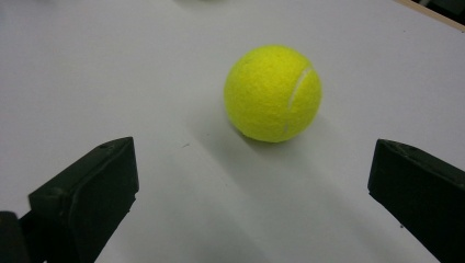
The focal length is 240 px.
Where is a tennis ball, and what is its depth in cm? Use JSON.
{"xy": [272, 94], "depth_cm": 13.7}
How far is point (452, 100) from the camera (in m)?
0.24
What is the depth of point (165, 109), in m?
0.19
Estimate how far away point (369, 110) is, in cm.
21.7
